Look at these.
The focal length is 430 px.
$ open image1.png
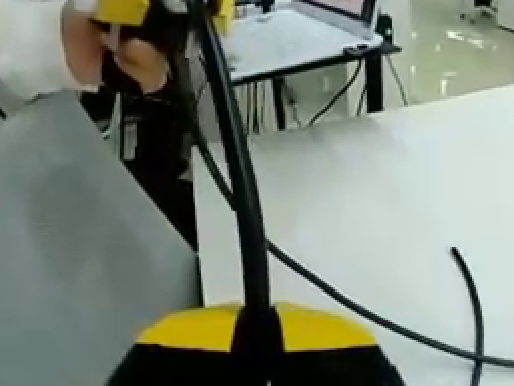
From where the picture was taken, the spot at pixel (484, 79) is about 251.5 centimetres away.
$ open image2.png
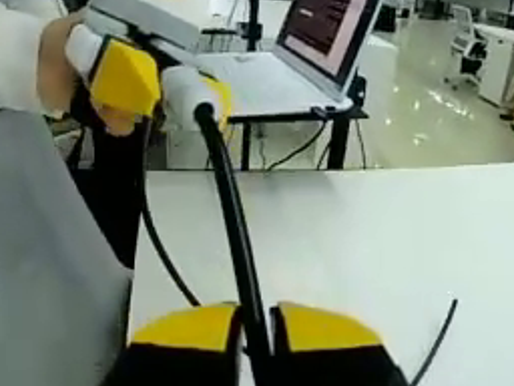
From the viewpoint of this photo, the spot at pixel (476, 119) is 324.2 centimetres away.
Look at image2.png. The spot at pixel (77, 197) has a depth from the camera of 42.5 centimetres.
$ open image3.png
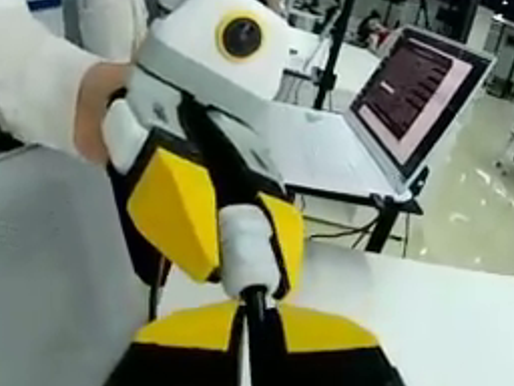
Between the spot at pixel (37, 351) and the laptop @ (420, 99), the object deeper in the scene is the laptop @ (420, 99).
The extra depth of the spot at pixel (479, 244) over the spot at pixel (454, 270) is 169.7 centimetres.
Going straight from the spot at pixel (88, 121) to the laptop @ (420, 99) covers 55.7 centimetres.
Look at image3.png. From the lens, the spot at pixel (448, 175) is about 343.6 centimetres away.
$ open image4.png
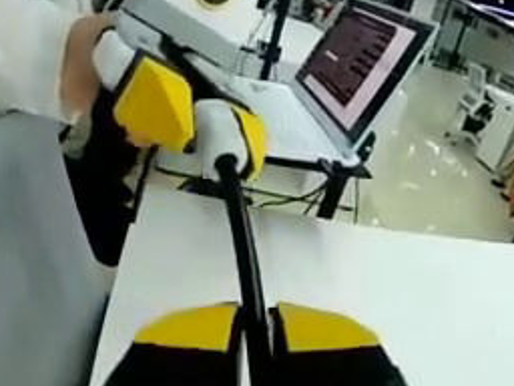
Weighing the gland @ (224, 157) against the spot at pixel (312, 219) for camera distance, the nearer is the gland @ (224, 157).
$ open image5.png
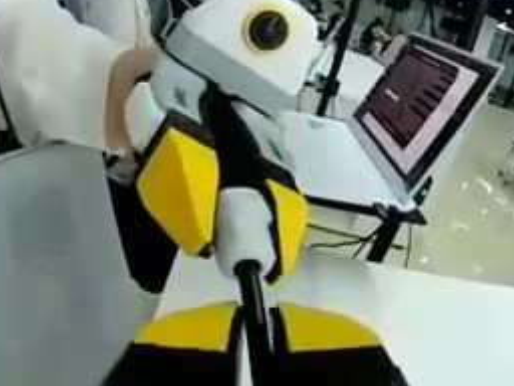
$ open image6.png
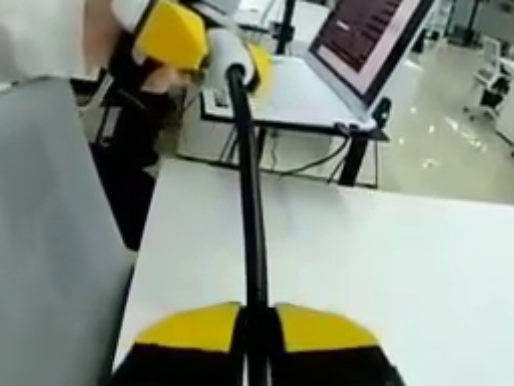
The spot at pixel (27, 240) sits 32.0 centimetres from the camera.
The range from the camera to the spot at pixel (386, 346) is 45.4 centimetres.
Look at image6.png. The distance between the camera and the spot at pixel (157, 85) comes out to 29.1 centimetres.
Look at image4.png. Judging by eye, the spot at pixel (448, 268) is 72.3 centimetres from the camera.
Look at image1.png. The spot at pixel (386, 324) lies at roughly 36.0 centimetres from the camera.
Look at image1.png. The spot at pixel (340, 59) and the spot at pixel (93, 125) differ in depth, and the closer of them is the spot at pixel (93, 125).
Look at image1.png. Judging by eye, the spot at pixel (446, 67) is 279.8 centimetres from the camera.
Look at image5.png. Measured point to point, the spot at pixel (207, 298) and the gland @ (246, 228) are 43.6 centimetres apart.
